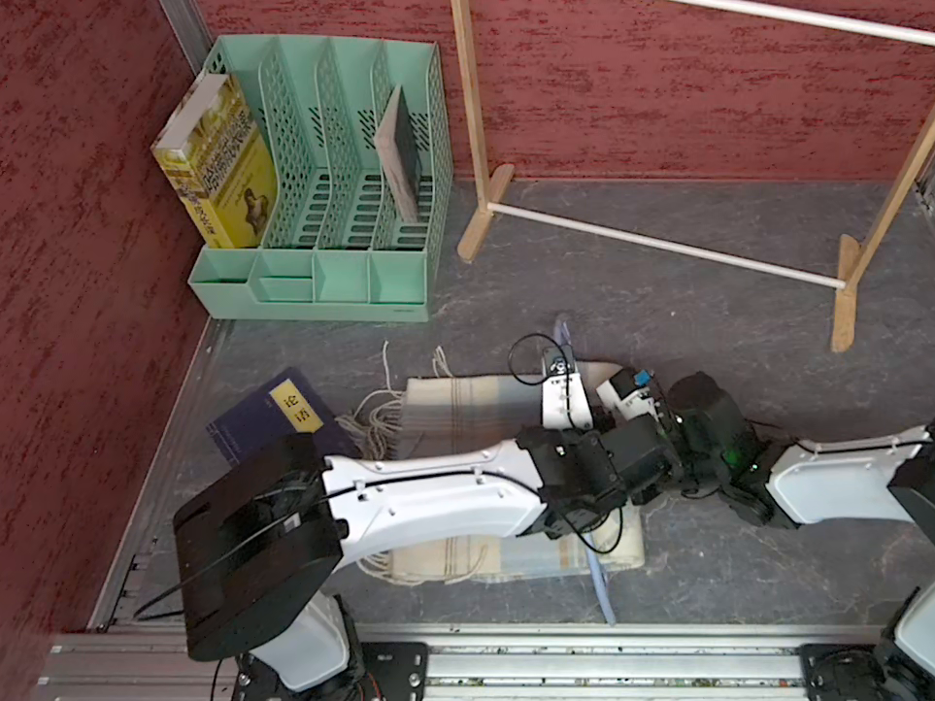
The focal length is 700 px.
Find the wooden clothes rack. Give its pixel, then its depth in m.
(492, 181), 1.225 m
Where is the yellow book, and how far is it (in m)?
(213, 151), 0.957 m
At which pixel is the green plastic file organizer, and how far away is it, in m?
(340, 254), 1.013 m
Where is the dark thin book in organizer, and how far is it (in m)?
(395, 143), 1.032 m
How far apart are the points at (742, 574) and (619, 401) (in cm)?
25.3
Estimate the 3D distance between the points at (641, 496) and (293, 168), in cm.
75.9
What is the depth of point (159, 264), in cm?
98.3
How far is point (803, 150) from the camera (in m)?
1.222
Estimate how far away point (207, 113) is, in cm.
93.8
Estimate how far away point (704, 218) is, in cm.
118.8
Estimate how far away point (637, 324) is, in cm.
105.2
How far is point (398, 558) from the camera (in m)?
0.820
